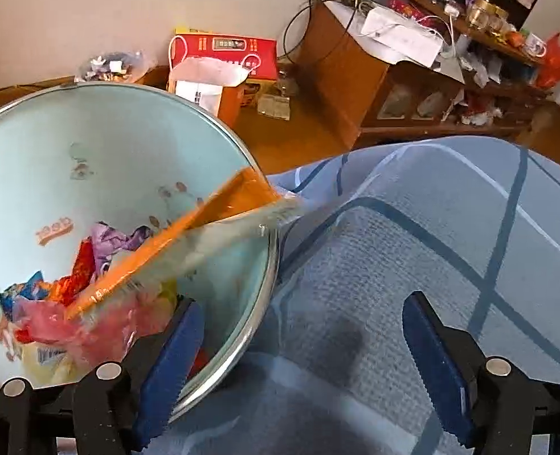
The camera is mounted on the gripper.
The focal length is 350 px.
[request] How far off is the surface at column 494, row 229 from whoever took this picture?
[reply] 0.208m
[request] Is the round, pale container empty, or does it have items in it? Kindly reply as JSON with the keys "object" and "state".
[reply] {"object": "round pale container", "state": "has items in it"}
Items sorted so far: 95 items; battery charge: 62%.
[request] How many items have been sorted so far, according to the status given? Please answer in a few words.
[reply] 95 items.
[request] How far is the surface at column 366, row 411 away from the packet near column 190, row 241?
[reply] 0.107m
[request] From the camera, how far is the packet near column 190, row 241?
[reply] 0.162m
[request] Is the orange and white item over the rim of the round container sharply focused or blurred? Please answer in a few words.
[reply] It is blurred.
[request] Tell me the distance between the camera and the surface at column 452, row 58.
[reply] 1.003m
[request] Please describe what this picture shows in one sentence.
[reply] Two dark gripper fingers are seen at the lower edge of the view, beside a pale round container holding colourful wrapped items on a blue-grey fabric with a pattern of lines, with a cluttered brown area in the background.
